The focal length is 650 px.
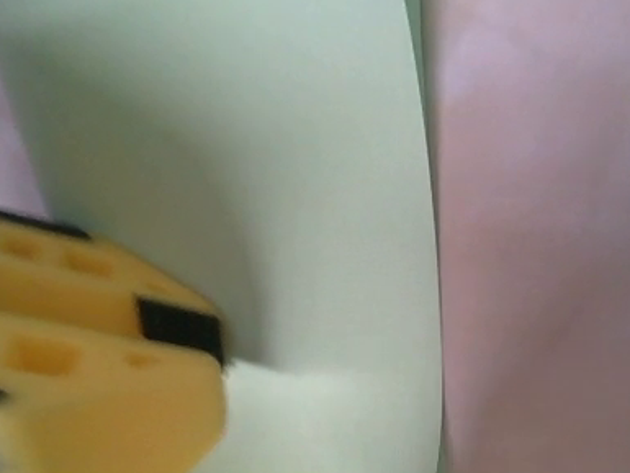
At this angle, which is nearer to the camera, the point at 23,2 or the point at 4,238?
the point at 4,238

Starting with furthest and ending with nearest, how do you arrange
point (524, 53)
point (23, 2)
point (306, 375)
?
point (23, 2)
point (306, 375)
point (524, 53)

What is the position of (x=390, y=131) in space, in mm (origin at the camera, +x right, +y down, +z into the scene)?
(11, -16, 98)

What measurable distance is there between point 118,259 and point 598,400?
0.097 meters

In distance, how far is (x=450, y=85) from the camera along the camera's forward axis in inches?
3.56

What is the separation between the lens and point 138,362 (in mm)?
102

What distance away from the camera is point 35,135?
6.72 inches

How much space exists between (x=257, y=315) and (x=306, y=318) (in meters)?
0.013

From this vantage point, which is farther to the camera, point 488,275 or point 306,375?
point 306,375

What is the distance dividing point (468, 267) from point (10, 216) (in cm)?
9.6

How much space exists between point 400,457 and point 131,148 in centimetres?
8.6

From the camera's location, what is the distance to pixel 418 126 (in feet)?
0.311

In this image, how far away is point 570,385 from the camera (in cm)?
8.2

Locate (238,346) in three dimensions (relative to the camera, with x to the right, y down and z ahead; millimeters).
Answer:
(-15, 21, 126)

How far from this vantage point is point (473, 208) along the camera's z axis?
0.090m

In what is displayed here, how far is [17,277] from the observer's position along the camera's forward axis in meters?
0.117

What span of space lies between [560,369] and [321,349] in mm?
43

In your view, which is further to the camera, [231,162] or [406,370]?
[231,162]

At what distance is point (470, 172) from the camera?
0.294 ft

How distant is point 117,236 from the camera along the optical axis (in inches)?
5.93

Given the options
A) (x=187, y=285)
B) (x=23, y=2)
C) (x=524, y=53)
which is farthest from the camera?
(x=23, y=2)

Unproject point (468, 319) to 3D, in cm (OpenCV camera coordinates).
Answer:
(2.2, 1.2, 9.1)
